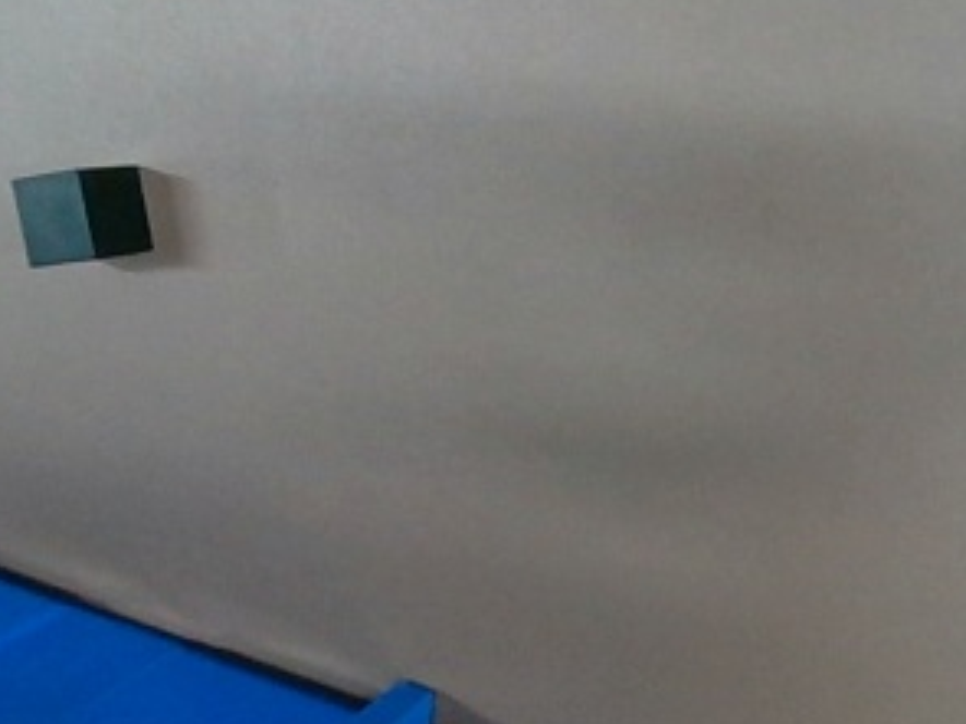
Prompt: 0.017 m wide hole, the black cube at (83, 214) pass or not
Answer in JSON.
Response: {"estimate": false}

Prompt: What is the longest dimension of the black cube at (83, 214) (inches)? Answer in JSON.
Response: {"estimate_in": 2.0}

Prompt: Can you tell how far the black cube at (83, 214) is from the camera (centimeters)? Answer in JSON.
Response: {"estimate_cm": 47.7}

